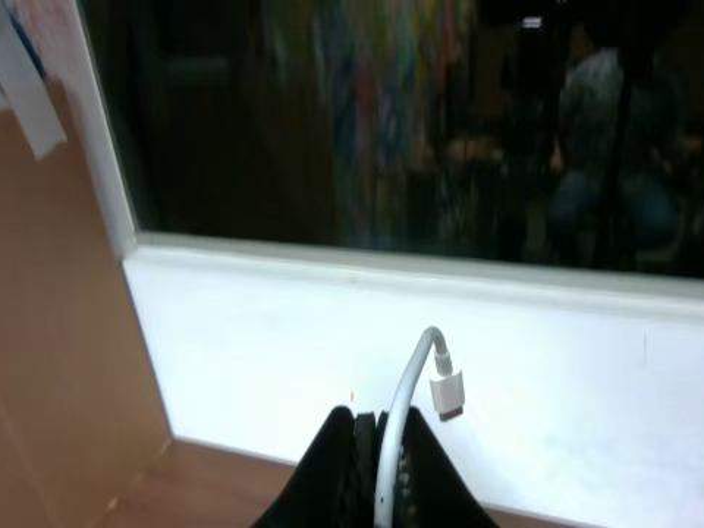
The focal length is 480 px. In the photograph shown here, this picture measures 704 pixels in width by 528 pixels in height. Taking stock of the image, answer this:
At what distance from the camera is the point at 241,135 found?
64.2 centimetres

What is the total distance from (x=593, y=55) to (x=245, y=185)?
1.494 ft

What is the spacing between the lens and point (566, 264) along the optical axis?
1.902 feet

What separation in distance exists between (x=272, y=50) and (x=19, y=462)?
0.594 meters

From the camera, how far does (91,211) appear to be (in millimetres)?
655

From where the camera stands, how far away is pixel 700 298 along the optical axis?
0.501 m

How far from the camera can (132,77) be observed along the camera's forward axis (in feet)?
2.150

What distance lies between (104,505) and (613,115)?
0.878 meters

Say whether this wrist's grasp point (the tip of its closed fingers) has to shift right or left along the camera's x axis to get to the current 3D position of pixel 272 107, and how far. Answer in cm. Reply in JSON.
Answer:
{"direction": "left", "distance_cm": 10.5}

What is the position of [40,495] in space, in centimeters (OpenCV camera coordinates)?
(-40.5, 30.1, 63.5)

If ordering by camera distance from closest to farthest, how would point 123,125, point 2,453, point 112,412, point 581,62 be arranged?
point 581,62 → point 2,453 → point 123,125 → point 112,412

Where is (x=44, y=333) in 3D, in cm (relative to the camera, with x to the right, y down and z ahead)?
(-38.5, 8.8, 61.4)

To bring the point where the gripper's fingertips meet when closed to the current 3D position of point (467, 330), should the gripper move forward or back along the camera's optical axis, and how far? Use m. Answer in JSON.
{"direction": "forward", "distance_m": 0.492}

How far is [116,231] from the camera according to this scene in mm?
698

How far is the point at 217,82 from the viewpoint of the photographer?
0.621 m

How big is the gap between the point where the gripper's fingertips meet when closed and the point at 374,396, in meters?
0.607

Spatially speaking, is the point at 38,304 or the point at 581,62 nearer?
the point at 581,62

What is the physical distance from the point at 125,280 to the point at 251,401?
0.266m

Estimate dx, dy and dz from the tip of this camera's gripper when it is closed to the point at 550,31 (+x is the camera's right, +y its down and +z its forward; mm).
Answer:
(205, -278, 392)

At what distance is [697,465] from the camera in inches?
22.18

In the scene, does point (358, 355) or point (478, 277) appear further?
point (358, 355)

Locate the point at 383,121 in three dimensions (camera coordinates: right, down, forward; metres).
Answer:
(0.039, -0.173, 0.576)

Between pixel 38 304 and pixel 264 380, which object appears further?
pixel 264 380

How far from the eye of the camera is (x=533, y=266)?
1.943ft

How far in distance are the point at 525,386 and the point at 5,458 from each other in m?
0.640

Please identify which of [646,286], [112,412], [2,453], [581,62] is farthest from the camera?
[112,412]

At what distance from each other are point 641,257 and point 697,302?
78 millimetres
